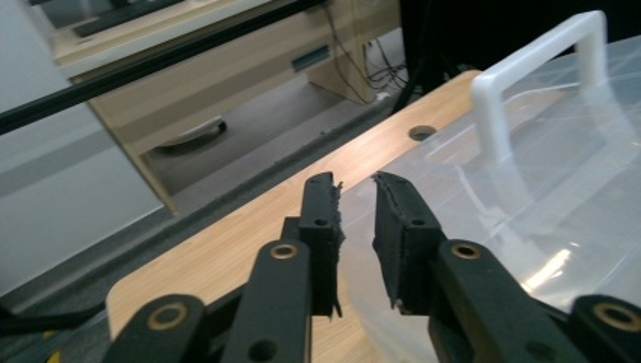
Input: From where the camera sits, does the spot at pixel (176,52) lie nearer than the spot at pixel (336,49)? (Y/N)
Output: Y
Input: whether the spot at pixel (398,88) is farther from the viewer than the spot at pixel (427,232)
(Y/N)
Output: Y
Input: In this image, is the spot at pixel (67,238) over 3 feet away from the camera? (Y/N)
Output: Y
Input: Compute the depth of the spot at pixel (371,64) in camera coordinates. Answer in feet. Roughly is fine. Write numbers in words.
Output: seven feet
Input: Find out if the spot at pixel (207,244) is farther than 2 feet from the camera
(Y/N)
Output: N
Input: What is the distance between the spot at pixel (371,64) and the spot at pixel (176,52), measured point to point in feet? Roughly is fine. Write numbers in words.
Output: five feet
